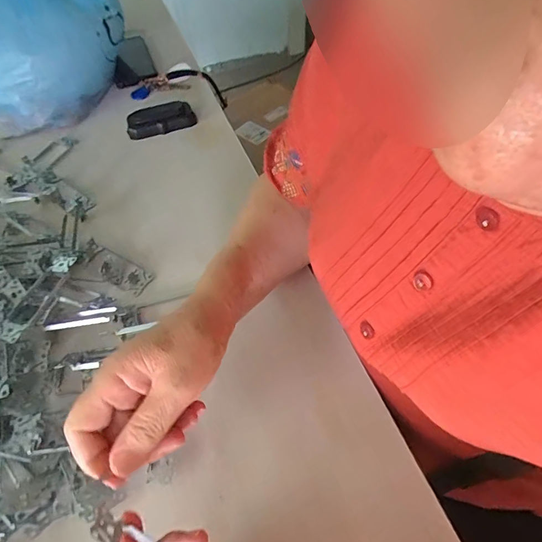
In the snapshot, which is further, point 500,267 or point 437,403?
point 437,403

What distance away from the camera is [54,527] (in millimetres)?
308

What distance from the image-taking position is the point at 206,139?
24.21 inches

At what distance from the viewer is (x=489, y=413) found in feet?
0.752

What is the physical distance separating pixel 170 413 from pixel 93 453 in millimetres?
55

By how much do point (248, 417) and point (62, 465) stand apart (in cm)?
16.5

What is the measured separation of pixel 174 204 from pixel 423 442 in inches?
19.39

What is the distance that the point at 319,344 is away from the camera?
15.89 inches

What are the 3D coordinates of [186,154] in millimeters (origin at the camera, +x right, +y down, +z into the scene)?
(-133, -182, 598)

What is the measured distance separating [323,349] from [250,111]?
3.546ft

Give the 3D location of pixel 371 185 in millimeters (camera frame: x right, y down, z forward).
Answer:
(68, -59, 263)

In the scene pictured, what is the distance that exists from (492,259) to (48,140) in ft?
2.147

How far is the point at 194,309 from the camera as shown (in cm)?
29.1

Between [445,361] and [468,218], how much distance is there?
0.292 feet

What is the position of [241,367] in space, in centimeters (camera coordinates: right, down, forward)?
(-3.0, 9.6, 37.8)

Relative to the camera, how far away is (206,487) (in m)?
0.321

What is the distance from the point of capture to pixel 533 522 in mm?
416

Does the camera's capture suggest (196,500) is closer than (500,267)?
No

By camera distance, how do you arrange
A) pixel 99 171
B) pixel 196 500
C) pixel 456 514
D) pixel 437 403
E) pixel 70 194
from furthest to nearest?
pixel 99 171 → pixel 70 194 → pixel 456 514 → pixel 196 500 → pixel 437 403

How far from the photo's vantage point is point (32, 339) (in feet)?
1.253

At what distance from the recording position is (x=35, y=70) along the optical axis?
578 mm

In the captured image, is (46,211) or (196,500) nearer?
(196,500)

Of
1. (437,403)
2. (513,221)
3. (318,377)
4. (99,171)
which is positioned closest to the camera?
(513,221)
